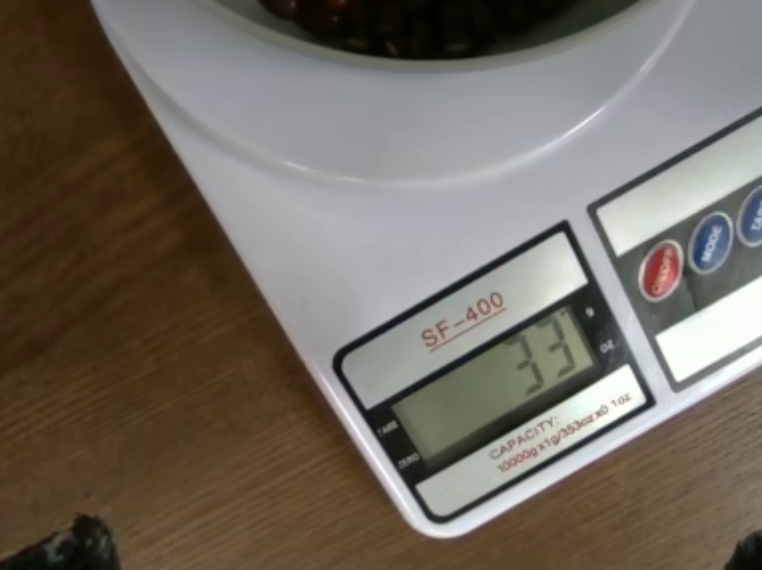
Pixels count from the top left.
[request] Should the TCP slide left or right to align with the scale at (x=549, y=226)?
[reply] right
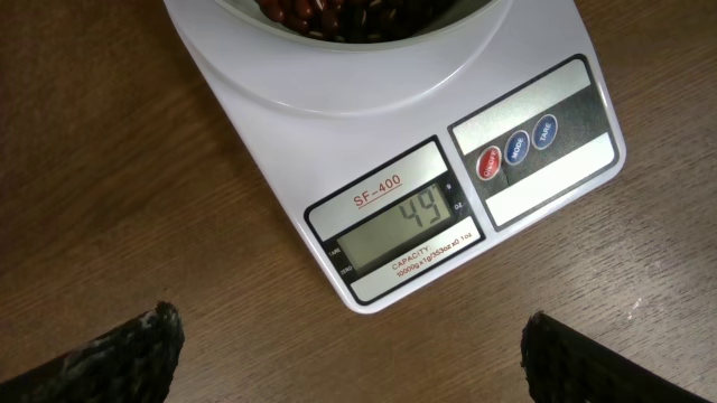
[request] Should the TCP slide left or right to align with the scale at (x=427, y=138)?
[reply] right
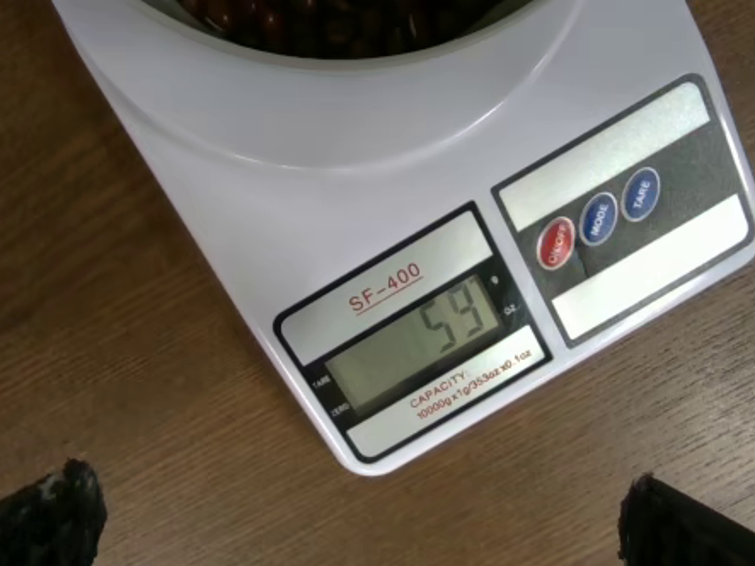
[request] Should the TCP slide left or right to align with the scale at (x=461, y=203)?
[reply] right
